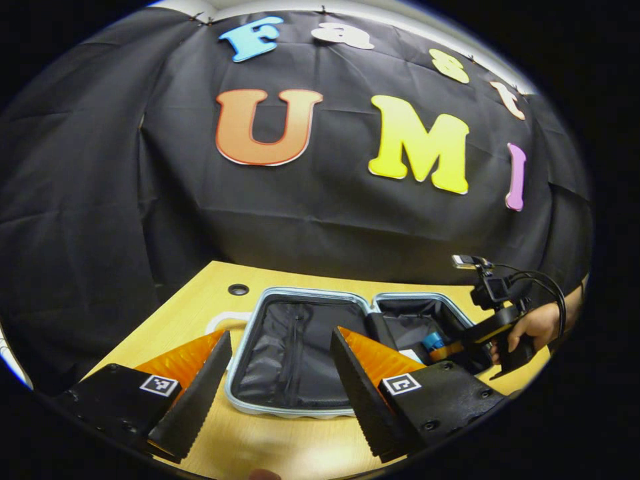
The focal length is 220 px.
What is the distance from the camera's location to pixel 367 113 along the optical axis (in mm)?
479

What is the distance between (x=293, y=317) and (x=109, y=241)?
0.57m

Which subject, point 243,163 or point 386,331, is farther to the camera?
point 243,163

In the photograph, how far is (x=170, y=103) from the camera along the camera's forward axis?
1.291 ft

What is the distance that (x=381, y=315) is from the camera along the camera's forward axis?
1.168 feet

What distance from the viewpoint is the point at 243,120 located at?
0.48 m

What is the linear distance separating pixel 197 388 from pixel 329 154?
1.844 ft

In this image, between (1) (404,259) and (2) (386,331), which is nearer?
(2) (386,331)

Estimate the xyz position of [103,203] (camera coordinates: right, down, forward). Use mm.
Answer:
(-583, -123, 346)

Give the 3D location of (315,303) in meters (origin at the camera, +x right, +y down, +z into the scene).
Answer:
(-0.007, 0.143, 0.406)

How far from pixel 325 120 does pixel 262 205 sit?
0.32m

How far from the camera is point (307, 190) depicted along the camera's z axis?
534 millimetres

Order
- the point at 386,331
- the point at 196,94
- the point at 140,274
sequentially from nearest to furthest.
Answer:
the point at 386,331
the point at 196,94
the point at 140,274

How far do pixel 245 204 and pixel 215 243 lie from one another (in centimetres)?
16.7

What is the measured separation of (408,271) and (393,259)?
0.07 m

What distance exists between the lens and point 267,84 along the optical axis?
1.508 ft

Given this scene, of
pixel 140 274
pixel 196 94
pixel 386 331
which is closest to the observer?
pixel 386 331

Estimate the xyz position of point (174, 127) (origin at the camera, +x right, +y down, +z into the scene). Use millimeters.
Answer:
(-403, -383, 431)

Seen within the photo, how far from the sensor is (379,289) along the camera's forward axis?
575 millimetres

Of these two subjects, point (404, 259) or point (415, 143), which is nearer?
point (415, 143)

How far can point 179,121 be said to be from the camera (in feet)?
1.41

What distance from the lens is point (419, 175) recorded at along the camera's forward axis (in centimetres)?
51.8

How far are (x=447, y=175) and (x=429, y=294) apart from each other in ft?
1.24
